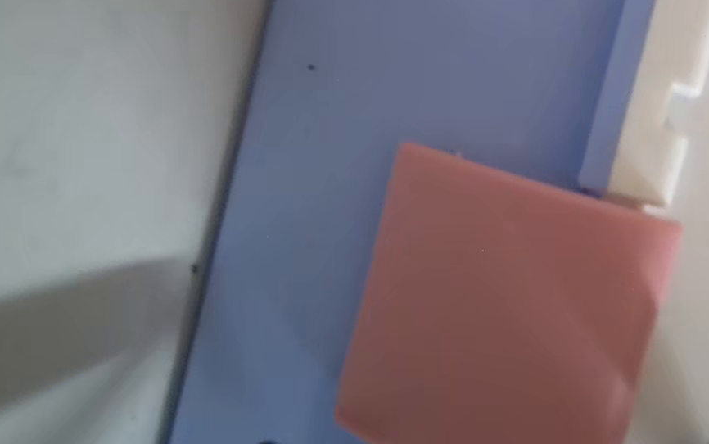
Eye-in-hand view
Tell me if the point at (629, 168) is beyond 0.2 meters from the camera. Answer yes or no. no
